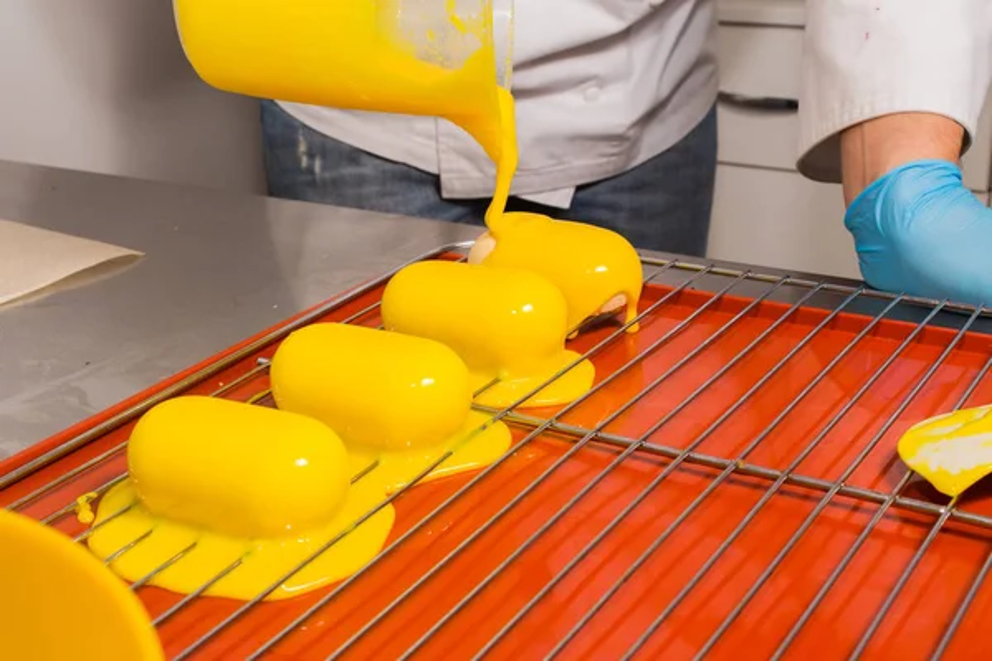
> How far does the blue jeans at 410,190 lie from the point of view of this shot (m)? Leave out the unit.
1.32
